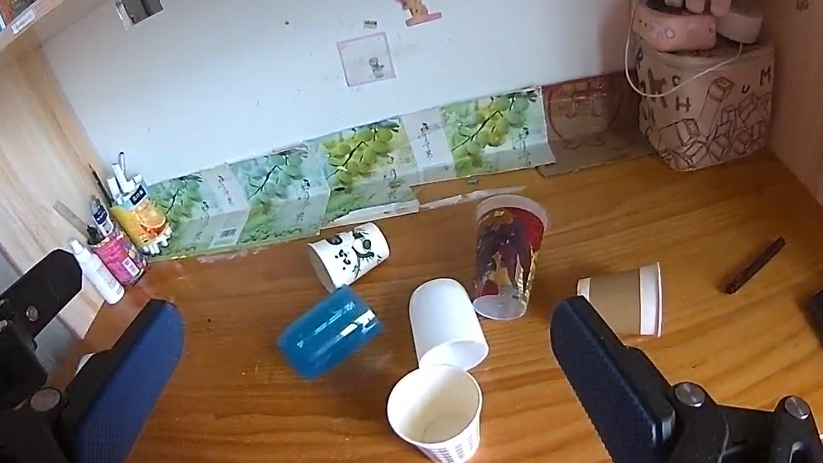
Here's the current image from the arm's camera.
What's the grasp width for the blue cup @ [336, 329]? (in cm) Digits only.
6.2
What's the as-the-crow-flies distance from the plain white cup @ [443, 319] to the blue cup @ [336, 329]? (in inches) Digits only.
4.3
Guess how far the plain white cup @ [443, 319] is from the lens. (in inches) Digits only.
15.4
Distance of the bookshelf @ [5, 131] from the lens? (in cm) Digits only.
52.2
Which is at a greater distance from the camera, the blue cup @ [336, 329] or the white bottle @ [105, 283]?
white bottle
